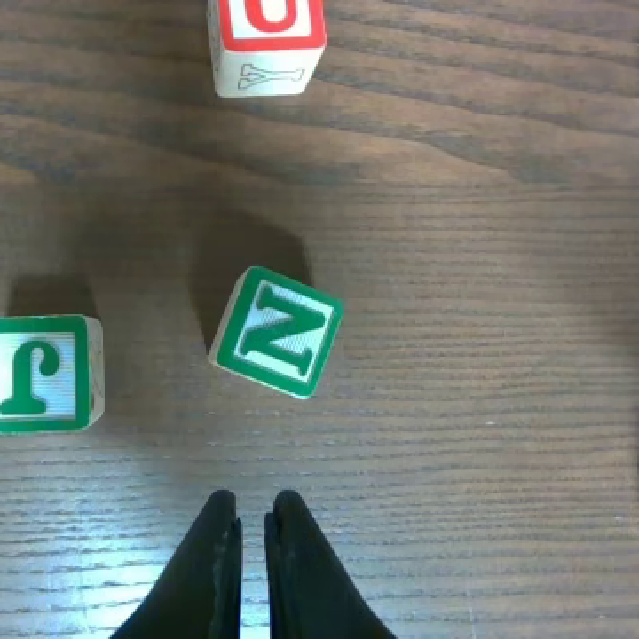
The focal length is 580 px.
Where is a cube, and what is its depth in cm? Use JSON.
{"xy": [38, 354], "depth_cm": 14.9}
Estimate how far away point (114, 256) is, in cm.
18.3
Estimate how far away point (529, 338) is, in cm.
19.9
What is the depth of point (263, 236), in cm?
18.9
